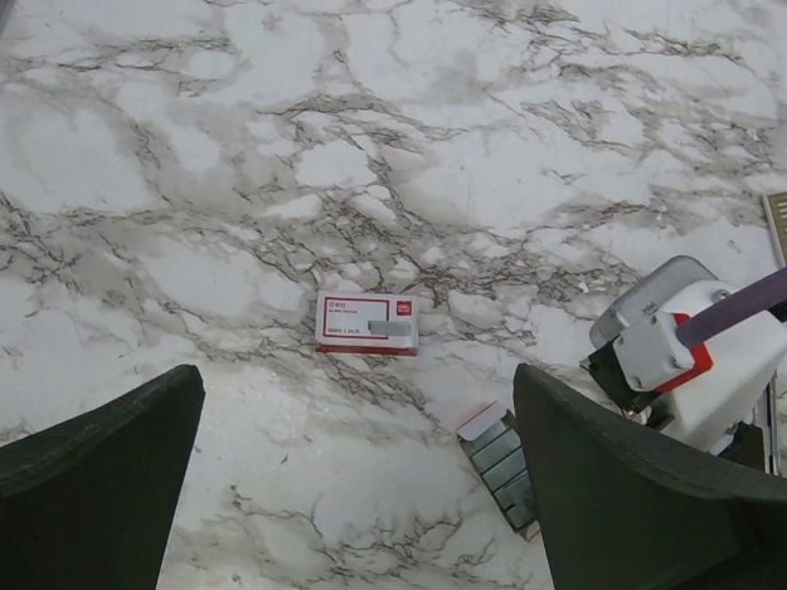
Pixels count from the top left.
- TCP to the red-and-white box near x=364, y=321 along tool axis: 14.3 centimetres
